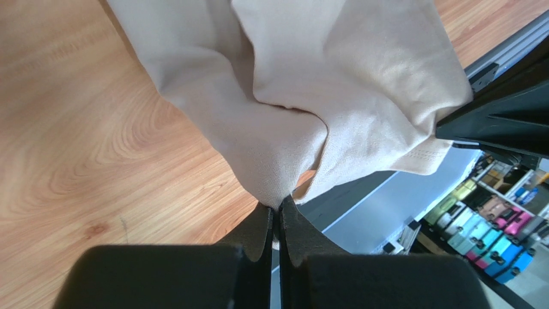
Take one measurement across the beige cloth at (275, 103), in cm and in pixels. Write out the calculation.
True span ≈ 19.3 cm
Edge pixels: (172, 103), (466, 103)
Span in the image = 466 - 172 = 294 px
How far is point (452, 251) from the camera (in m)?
3.678
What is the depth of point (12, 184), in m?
0.155
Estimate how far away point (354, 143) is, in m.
0.161
